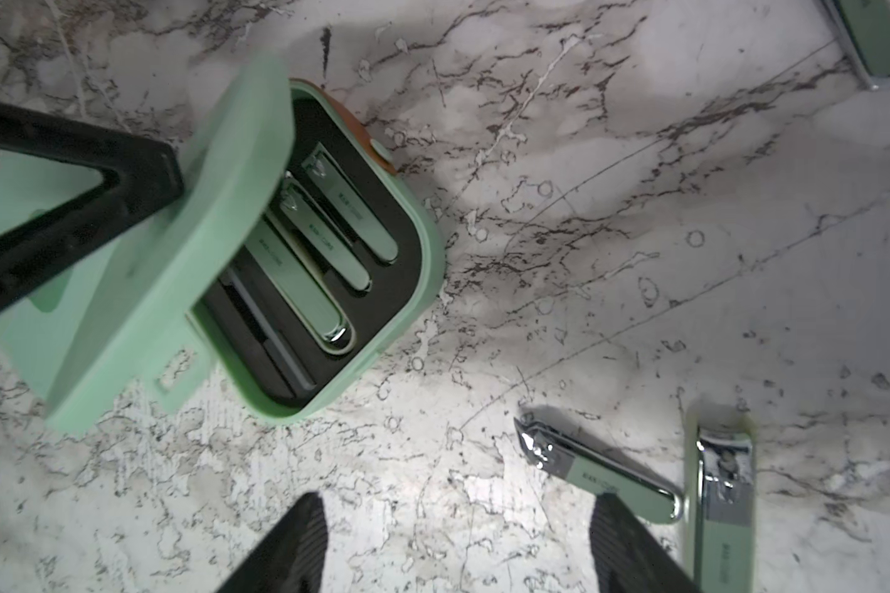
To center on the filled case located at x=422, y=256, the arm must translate left.
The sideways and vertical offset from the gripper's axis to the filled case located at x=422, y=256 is 16 mm to the left and 25 mm up.
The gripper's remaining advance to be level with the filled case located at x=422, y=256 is 85 mm.
